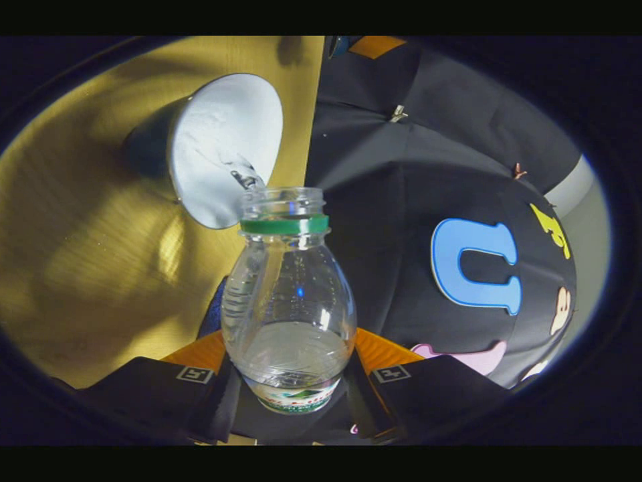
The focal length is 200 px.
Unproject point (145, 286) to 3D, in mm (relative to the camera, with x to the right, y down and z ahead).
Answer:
(-112, 31, 89)

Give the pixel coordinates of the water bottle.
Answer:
[289,315]

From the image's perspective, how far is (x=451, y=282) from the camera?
1.331 feet

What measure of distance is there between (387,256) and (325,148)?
403mm

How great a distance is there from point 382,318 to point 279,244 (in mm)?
378

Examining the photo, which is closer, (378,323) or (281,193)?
(281,193)

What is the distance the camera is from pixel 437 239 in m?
0.47

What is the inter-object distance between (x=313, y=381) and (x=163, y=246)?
0.433 ft

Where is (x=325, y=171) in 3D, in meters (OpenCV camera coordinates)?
(0.020, -0.248, 0.605)

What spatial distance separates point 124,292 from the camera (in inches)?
2.68

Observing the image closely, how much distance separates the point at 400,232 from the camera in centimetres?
50.6

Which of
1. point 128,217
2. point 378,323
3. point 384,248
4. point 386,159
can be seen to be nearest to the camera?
point 128,217

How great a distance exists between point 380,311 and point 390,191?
1.271 ft

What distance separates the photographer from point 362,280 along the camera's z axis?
1.439 ft

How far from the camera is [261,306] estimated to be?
0.08 meters

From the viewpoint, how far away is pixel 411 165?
0.55 m

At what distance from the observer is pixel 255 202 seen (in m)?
0.08

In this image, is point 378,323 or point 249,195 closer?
point 249,195
